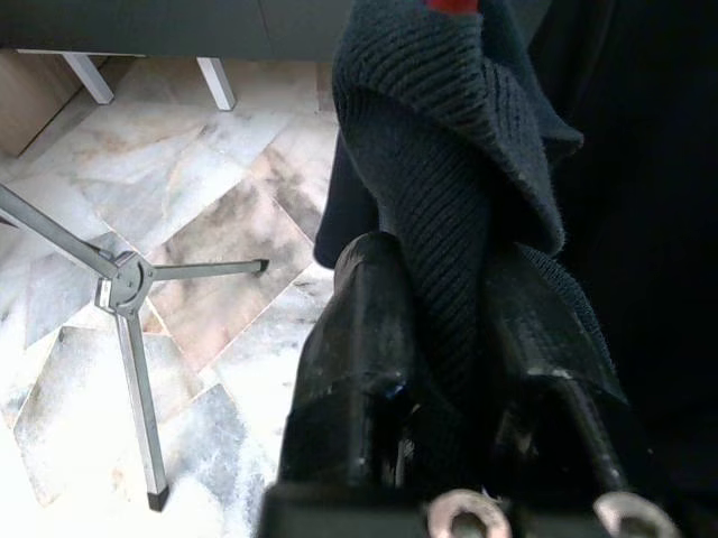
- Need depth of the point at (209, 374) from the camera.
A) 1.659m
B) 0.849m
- B
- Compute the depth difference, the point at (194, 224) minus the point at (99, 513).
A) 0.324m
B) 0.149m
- A
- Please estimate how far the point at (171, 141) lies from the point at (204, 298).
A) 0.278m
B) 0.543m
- B
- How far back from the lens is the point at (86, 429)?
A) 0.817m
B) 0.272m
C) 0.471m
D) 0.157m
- A
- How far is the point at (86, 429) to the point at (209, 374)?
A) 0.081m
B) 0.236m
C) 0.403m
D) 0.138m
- B
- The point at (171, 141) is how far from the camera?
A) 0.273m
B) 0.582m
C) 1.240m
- C
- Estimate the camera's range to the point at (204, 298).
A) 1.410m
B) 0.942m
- B
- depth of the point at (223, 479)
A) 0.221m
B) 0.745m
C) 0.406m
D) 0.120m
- B
